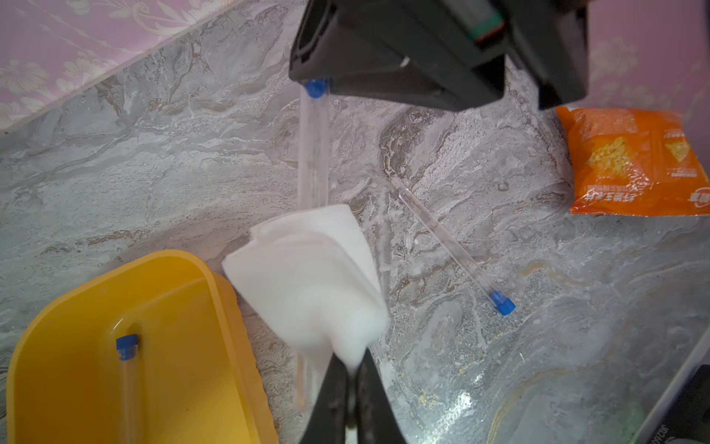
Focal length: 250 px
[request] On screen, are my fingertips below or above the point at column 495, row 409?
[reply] above
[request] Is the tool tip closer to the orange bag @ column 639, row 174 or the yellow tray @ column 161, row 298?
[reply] yellow tray
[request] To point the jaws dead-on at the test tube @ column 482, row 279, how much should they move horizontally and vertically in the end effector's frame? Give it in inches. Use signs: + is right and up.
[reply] (5.4, -3.3)
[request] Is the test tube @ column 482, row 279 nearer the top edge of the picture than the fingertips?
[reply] yes
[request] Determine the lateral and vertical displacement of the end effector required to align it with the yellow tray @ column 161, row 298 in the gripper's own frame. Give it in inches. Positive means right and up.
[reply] (-7.9, -4.0)
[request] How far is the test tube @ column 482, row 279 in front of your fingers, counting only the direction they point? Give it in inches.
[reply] 5.7
